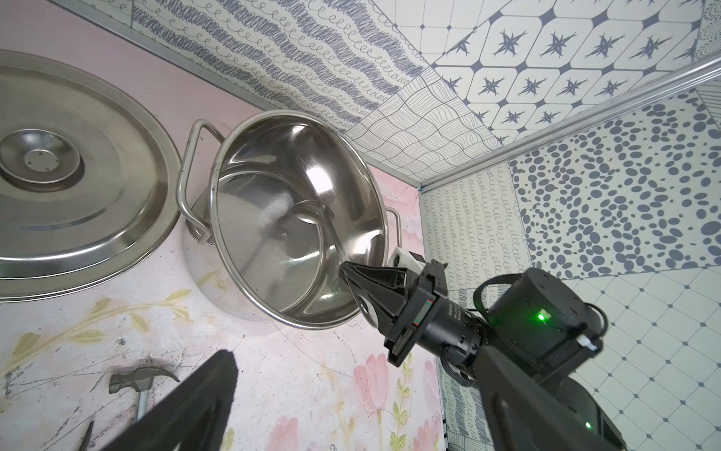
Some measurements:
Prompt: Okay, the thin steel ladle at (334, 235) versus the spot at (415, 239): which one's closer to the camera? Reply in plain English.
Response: Looking at the thin steel ladle at (334, 235) and the spot at (415, 239), the camera sits closer to the thin steel ladle at (334, 235).

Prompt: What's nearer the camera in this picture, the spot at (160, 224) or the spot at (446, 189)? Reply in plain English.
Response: Of the spot at (160, 224) and the spot at (446, 189), nearest the camera position is the spot at (160, 224).

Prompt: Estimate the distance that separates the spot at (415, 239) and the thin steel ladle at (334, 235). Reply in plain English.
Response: A straight line from the spot at (415, 239) to the thin steel ladle at (334, 235) would be 36.0 cm long.

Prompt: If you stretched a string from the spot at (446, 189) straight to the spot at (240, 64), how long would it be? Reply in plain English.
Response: The segment joining the spot at (446, 189) and the spot at (240, 64) has a length of 67.9 cm.

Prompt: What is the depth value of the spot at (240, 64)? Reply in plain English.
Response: From the lens, the spot at (240, 64) is about 45.6 cm away.

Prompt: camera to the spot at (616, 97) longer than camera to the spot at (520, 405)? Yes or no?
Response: Yes

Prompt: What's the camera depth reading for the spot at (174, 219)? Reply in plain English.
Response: From the viewpoint of this photo, the spot at (174, 219) is 35.7 cm away.

